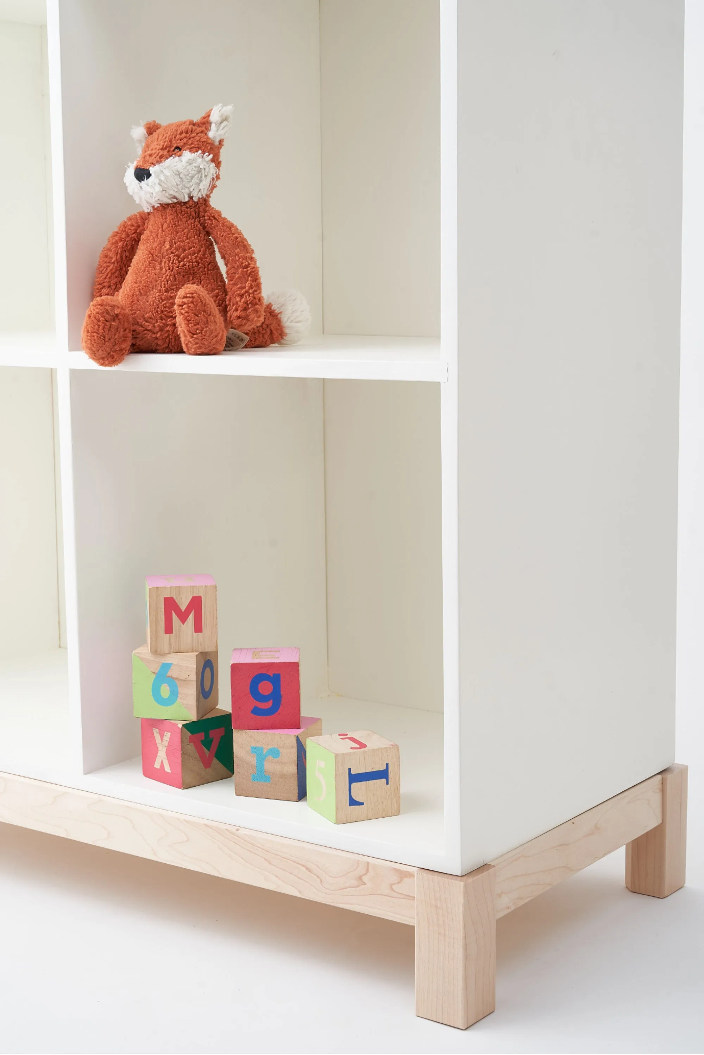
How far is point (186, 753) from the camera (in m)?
2.440
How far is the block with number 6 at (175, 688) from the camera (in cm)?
243.3
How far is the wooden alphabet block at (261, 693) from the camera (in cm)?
240.8
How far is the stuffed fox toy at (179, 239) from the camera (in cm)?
242.8
